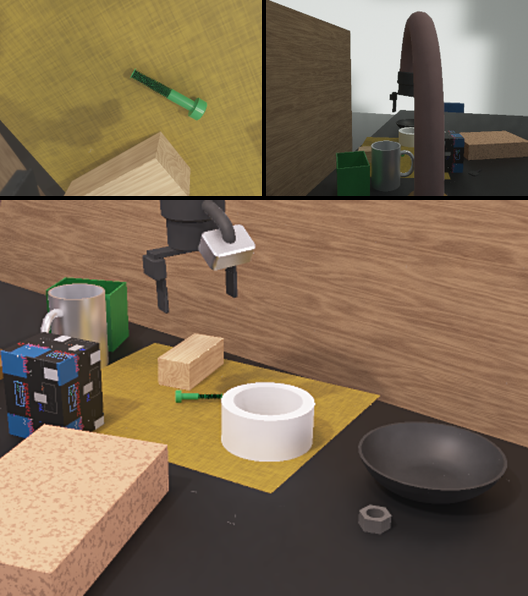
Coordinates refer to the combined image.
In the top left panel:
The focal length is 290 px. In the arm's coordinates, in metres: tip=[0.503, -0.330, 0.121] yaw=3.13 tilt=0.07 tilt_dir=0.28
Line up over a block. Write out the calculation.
Block: pixel (127, 188)
Where the gripper would land: (185, 60)
Gap right in the image ≈ -0.038 m
Gap up in the image ≈ -0.086 m
Image right, in the arm's axes = (cos(yaw), sin(yaw)) = (cos(3.13), sin(3.13)) = (-1.000, 0.012)
Image up, in the arm's axes = (-sin(yaw), cos(yaw)) = (-0.012, -1.000)
Move = gap right * image right + gap up * image up = -0.038 * (-1.000, 0.012) + (-0.086) * (-0.012, -1.000) = (0.039, 0.086) m
Goal = tip + move = (0.503, -0.330) + (0.039, 0.086) = (0.542, -0.244) m
Length of the move = sqrt(0.039^2 + 0.086^2) = 0.094 m
Lined up already (within 0.02 m)? 0.094 >= 0.02, so no
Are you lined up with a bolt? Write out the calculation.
Bolt: pixel (173, 95)
Where the gripper would land: (185, 60)
Gap right in the image ≈ -0.006 m
Gap up in the image ≈ -0.021 m
Image right, in the arm's axes = (cos(yaw), sin(yaw)) = (cos(3.13), sin(3.13)) = (-1.000, 0.012)
Image up, in the arm's axes = (-sin(yaw), cos(yaw)) = (-0.012, -1.000)
Move = gap right * image right + gap up * image up = -0.006 * (-1.000, 0.012) + (-0.021) * (-0.012, -1.000) = (0.006, 0.021) m
Goal = tip + move = (0.503, -0.330) + (0.006, 0.021) = (0.509, -0.309) m
Length of the move = sqrt(0.006^2 + 0.021^2) = 0.022 m
Lined up (within 0.02 m)? 0.022 >= 0.02, so no
